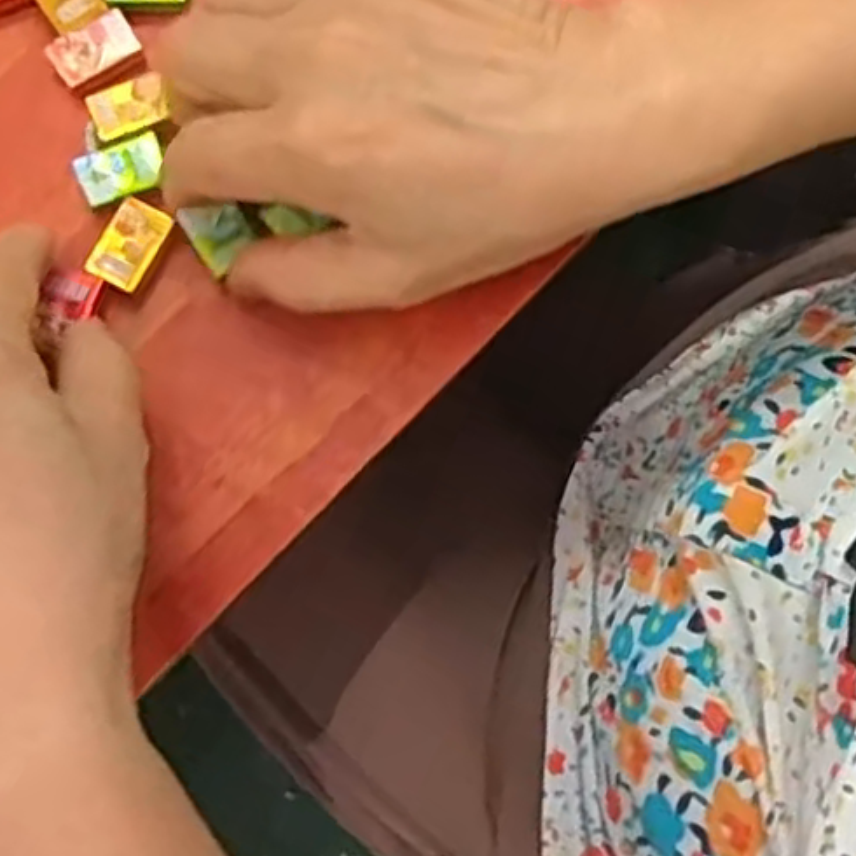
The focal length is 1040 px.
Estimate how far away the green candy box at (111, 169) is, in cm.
30.6
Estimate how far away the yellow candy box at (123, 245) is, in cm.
29.9
